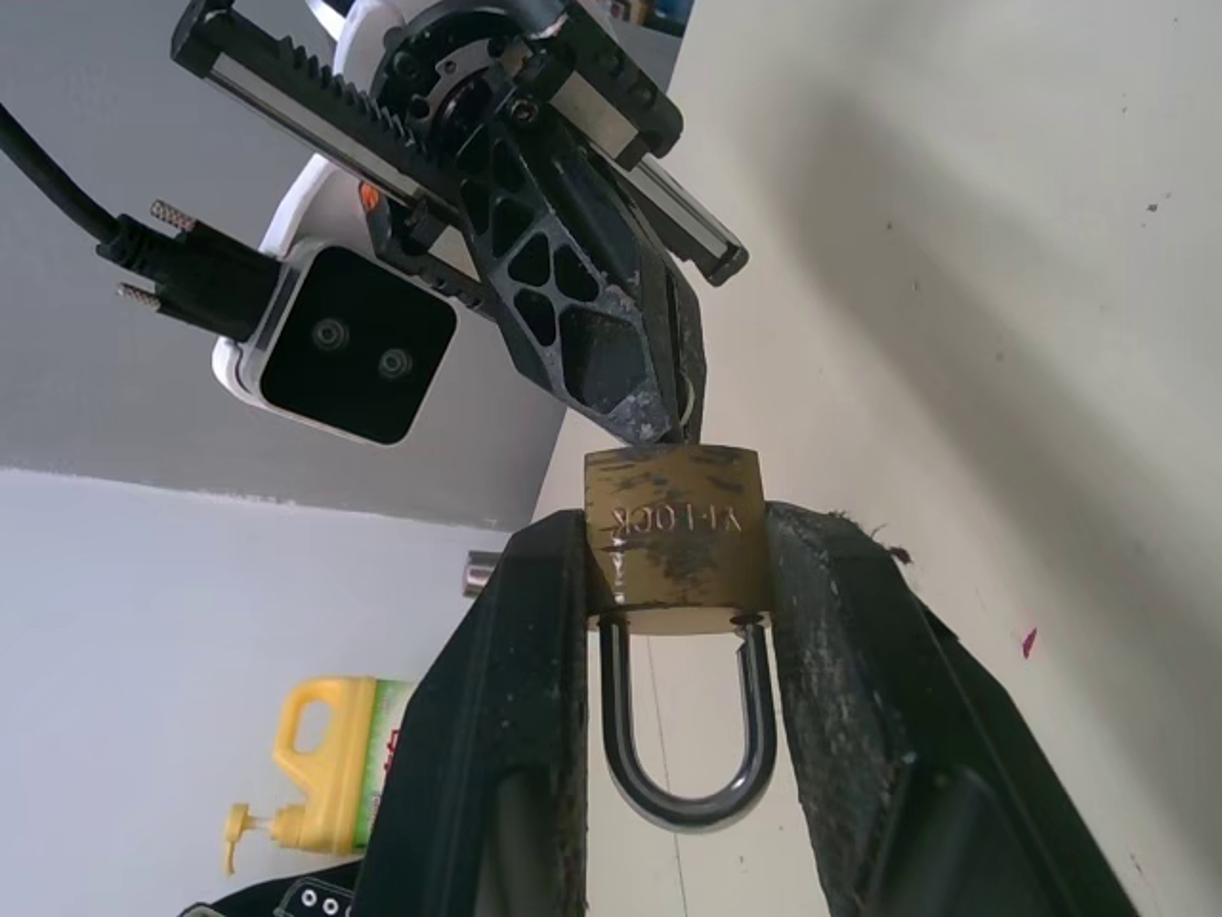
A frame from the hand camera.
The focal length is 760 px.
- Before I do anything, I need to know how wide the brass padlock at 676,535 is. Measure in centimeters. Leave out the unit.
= 2.1
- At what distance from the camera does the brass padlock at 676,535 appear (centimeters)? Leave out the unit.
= 9.2
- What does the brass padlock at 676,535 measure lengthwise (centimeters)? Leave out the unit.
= 4.7
